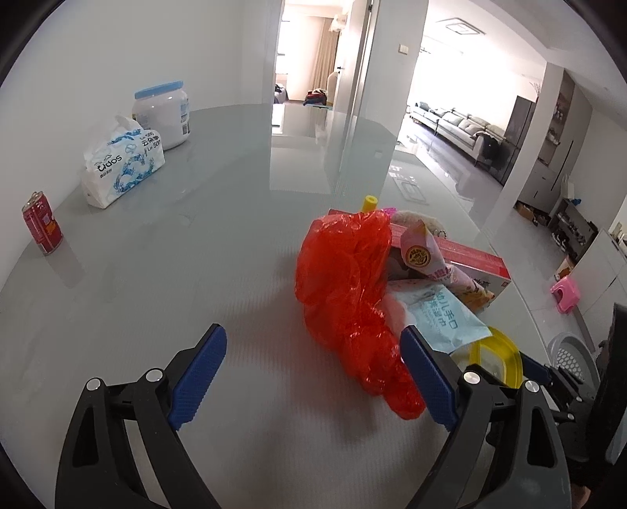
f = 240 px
3000 mm — is the surface at column 388, row 75 closer than that to the camera? Reply YES or NO. Answer: YES
Who's farther from the camera here, the surface at column 213, row 298 or the surface at column 239, row 240? Answer: the surface at column 239, row 240
how far is it the surface at column 299, row 389 to the surface at column 417, row 197 Answer: about 365 mm
Depth reading at the surface at column 377, row 320? Answer: about 151 mm
Is the surface at column 299, row 389 nearer to the camera than the surface at column 417, row 197, or the other way round? Answer: the surface at column 299, row 389
Say whether the surface at column 503, row 313 is located less than 97 mm from the camera that shot this. Reply YES or NO. Answer: NO
